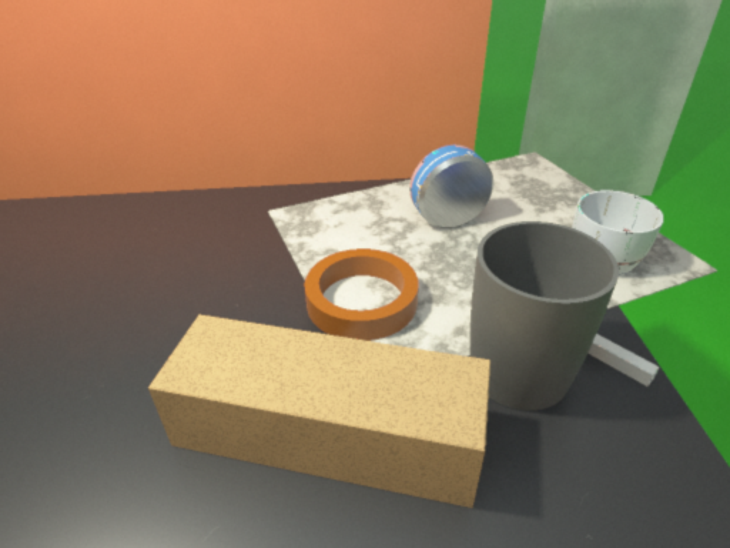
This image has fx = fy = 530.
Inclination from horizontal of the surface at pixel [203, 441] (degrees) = 90
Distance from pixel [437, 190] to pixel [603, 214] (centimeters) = 17.2
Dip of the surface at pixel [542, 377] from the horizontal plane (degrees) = 85
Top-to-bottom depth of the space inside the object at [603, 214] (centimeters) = 4.8
